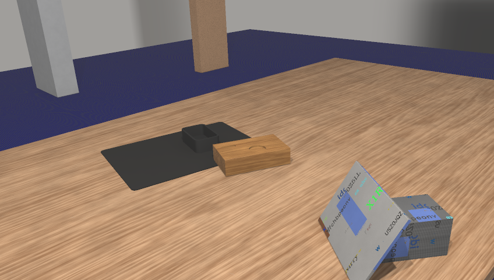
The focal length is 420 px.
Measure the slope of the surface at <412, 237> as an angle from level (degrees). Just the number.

90

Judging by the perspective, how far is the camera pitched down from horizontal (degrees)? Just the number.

22

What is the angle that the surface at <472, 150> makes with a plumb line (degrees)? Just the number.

90

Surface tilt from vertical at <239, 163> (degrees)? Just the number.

0

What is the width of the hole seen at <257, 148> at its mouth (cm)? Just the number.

3.2

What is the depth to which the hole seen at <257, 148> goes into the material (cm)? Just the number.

0.3

